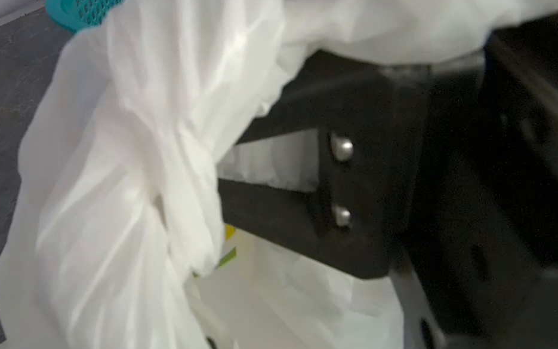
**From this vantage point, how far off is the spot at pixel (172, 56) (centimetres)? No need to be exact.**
7 centimetres

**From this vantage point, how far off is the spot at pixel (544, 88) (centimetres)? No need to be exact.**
8 centimetres

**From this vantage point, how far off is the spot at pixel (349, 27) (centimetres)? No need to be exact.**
7 centimetres

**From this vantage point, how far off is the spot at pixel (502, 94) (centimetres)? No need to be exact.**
9 centimetres

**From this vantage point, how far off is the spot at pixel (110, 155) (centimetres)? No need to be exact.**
7 centimetres

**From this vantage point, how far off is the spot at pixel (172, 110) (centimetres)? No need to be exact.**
7 centimetres

